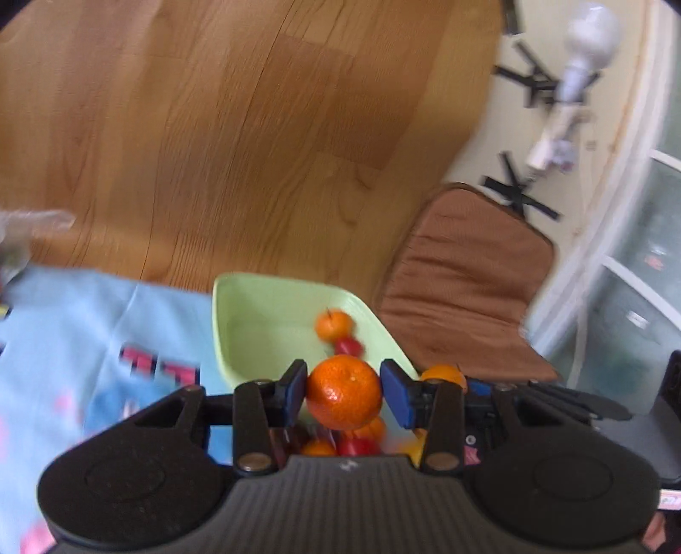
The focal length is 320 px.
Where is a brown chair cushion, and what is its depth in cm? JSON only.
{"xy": [467, 274], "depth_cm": 49.9}
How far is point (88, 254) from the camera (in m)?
0.301
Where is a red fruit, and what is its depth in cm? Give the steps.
Location: (348, 345)
Edge pixels: (334, 344), (363, 348)
Size in pixels = √((363 - 334)² + (348 - 344)²) = 29 px
Actual size ≈ 3.2 cm
Depth = focal length × actual size / size in pixels = 320 × 3.2 / 29 = 35.3 cm
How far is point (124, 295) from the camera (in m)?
0.286
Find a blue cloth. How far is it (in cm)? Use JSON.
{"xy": [93, 347], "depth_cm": 21.3}
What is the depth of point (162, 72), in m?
0.237
